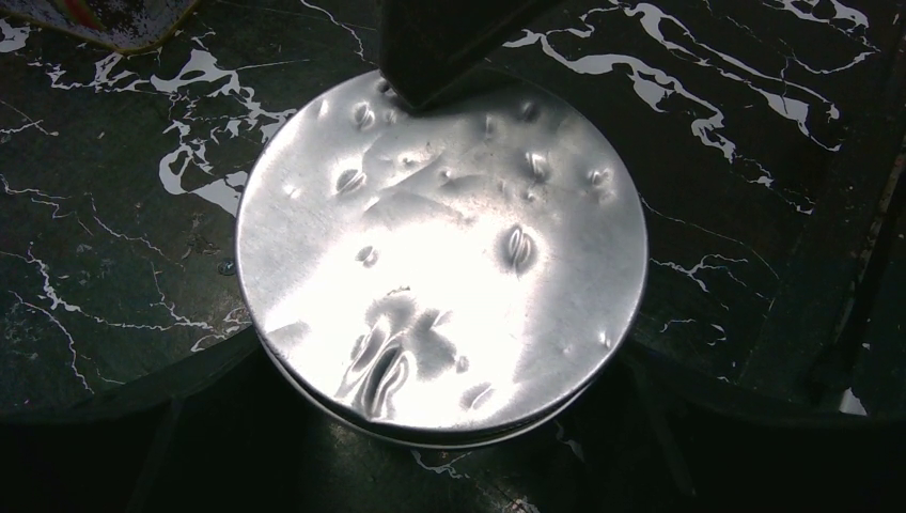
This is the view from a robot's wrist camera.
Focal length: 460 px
Operator: Tell me if the round dented silver lid is wider than 0.15 m. Return a boolean.
Robot: False
Operator: Tell me the distance from the viewpoint to the round dented silver lid.
Robot: Approximately 0.09 m.
